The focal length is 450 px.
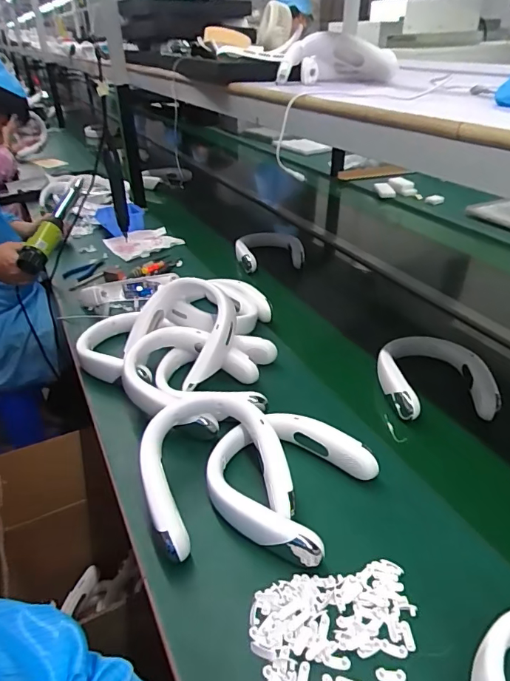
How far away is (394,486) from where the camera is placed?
0.648m

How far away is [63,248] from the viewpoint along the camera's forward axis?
1138 millimetres

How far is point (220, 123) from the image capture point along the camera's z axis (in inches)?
97.92

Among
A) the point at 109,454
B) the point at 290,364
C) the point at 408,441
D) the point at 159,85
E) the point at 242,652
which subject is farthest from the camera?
the point at 159,85

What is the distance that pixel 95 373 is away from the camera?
0.776 metres

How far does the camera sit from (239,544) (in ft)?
1.837

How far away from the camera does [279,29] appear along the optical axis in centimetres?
104.6

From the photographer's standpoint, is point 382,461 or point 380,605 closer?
point 380,605

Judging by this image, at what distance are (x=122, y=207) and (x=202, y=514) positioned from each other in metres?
0.718

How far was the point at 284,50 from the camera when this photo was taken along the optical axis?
835mm

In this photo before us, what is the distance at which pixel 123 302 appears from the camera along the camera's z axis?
3.209 ft

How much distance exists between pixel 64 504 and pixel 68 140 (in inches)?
65.96

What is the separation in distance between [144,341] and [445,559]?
53.4cm

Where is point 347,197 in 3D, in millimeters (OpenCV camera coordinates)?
(403, -624, 1983)

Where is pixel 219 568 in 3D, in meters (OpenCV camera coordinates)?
(-0.043, 0.272, 0.540)

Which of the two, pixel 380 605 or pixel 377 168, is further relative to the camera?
pixel 377 168

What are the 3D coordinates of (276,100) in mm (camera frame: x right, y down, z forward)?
(32, -367, 691)

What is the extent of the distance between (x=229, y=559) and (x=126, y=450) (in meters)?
0.233

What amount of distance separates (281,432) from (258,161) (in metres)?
2.095

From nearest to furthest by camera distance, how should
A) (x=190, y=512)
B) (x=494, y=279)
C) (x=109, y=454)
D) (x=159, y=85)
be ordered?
1. (x=190, y=512)
2. (x=109, y=454)
3. (x=159, y=85)
4. (x=494, y=279)

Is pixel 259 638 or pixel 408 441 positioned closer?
pixel 259 638

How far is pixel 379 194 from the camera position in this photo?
1.905 metres

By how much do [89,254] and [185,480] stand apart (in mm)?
745
